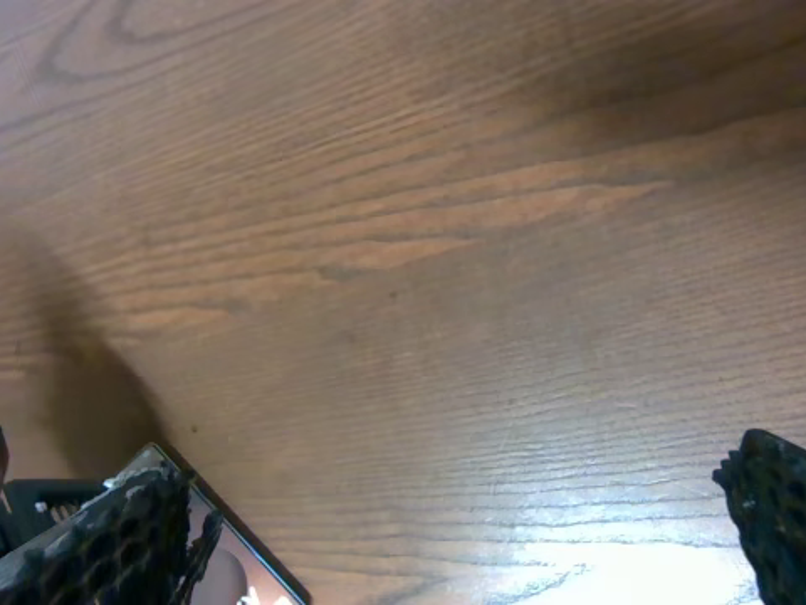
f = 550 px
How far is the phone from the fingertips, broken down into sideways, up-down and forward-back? 0.124 m to the left, 0.235 m down and 0.170 m forward in the hand's frame.
